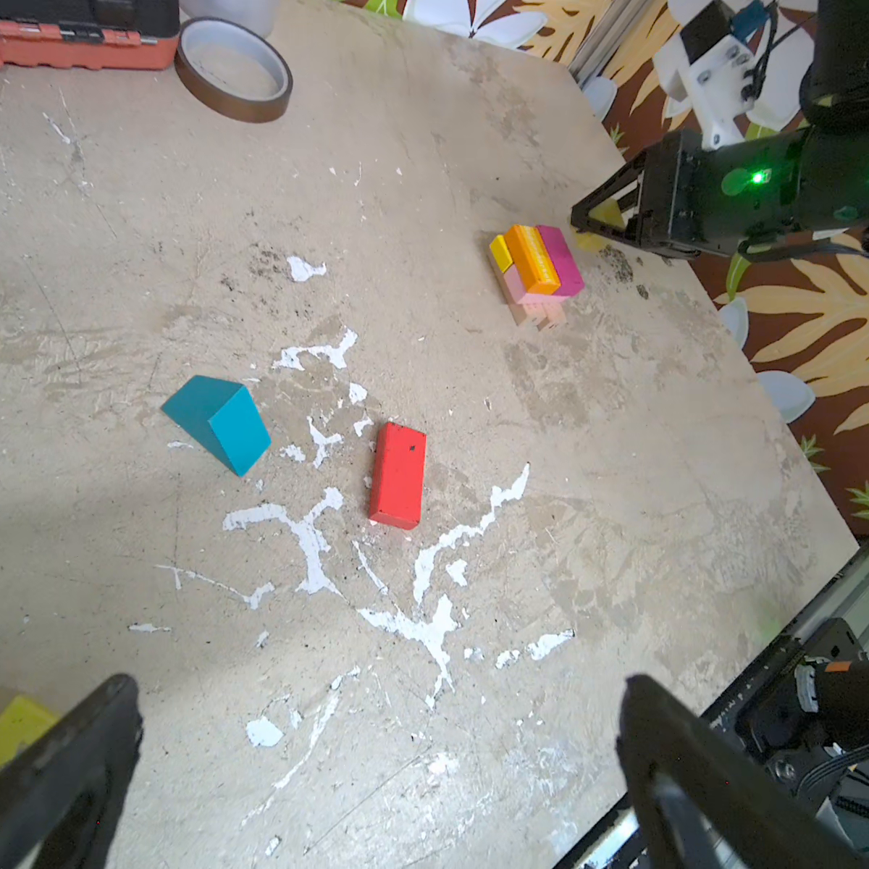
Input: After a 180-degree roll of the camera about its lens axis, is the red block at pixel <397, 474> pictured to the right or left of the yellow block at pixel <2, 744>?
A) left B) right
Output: A
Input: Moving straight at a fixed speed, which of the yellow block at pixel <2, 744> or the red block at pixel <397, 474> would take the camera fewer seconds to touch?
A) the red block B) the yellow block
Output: B
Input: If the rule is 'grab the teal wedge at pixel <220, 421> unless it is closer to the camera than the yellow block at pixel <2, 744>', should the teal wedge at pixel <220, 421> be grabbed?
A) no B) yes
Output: B
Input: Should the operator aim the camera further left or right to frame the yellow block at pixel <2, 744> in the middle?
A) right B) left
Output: B
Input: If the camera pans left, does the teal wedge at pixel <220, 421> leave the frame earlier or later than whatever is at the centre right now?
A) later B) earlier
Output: A
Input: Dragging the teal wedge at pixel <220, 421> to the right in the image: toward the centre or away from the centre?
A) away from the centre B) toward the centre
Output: B
